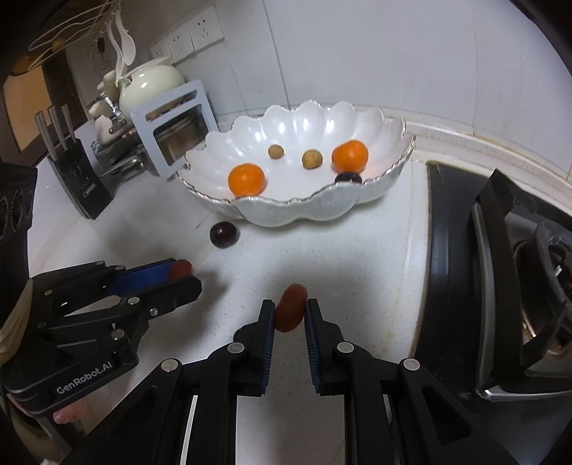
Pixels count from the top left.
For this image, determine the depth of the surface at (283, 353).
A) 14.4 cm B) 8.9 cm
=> A) 14.4 cm
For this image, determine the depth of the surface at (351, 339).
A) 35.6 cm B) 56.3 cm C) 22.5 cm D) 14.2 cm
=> D) 14.2 cm
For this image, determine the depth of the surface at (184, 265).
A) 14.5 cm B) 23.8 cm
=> A) 14.5 cm
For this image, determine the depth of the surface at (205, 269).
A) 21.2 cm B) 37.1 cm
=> A) 21.2 cm
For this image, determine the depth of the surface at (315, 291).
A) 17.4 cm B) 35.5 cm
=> A) 17.4 cm
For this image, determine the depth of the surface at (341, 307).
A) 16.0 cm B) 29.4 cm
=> A) 16.0 cm
